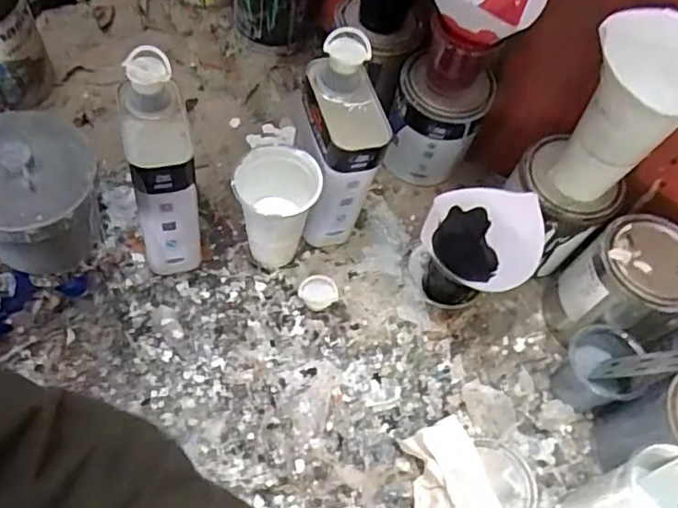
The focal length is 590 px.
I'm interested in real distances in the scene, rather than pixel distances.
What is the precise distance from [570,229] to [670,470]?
234 millimetres

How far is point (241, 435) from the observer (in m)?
0.575

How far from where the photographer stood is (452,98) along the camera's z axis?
0.653 metres

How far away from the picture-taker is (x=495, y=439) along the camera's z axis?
24.13 inches

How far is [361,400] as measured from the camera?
2.002 ft

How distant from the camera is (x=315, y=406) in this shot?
0.599 m

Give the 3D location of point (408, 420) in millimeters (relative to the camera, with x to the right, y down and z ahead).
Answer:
(69, 172, 609)

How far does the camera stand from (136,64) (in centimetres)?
49.1

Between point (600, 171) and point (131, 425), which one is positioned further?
point (600, 171)

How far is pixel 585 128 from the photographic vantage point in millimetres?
569

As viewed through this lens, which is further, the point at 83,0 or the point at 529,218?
the point at 83,0

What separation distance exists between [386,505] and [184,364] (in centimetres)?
24.4

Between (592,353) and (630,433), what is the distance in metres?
0.083

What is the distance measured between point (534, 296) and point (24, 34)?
64.1 centimetres

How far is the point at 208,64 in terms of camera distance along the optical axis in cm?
79.7

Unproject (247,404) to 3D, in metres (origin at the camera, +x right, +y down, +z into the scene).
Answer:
(-0.094, 0.153, 0.591)

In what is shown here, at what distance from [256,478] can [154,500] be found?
217 mm

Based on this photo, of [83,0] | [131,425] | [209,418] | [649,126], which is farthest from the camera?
[83,0]

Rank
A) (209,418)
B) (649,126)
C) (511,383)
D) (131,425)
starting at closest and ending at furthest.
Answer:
1. (131,425)
2. (649,126)
3. (209,418)
4. (511,383)

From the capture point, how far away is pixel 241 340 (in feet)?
2.046

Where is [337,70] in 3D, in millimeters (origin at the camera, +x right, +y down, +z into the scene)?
(-3, -166, 544)

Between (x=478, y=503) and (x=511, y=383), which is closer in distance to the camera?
(x=478, y=503)

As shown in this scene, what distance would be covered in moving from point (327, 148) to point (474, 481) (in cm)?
35.0
